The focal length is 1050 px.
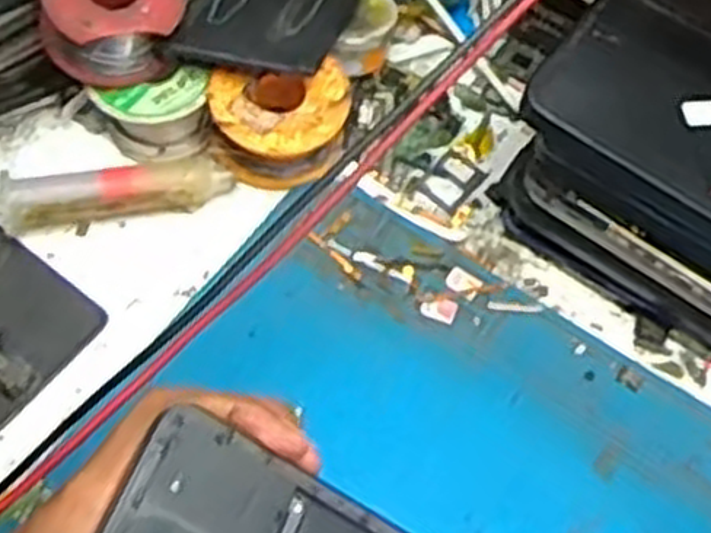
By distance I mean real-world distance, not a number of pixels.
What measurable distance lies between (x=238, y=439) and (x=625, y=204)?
0.502 feet

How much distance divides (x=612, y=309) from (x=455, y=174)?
0.266 ft

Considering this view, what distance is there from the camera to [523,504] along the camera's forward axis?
0.361 metres

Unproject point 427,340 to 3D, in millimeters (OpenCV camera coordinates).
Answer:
(26, 27, 388)

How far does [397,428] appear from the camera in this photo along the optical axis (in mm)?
371

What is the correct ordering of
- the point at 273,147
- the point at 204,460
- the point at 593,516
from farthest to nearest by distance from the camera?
the point at 273,147, the point at 593,516, the point at 204,460

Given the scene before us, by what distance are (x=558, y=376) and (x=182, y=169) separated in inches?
6.24

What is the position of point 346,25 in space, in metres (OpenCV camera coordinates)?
(-0.004, -0.097, 0.423)

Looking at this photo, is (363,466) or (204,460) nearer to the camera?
(204,460)

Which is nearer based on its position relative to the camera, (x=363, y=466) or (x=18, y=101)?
(x=363, y=466)

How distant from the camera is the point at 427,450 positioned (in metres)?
0.368

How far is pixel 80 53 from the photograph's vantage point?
1.304 ft

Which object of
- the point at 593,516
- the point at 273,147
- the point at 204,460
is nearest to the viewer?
the point at 204,460

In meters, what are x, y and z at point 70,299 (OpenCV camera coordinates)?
(-0.103, 0.012, 0.377)

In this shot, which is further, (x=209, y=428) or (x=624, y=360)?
(x=624, y=360)

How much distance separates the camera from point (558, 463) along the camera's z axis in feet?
1.205

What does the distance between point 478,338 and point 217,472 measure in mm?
138

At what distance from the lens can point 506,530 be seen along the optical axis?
1.166ft

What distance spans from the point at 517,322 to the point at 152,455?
0.166 metres

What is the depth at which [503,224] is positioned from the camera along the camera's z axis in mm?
415

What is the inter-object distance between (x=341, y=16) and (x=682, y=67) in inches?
5.24

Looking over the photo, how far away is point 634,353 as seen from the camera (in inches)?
15.43

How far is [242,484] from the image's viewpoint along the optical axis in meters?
0.285
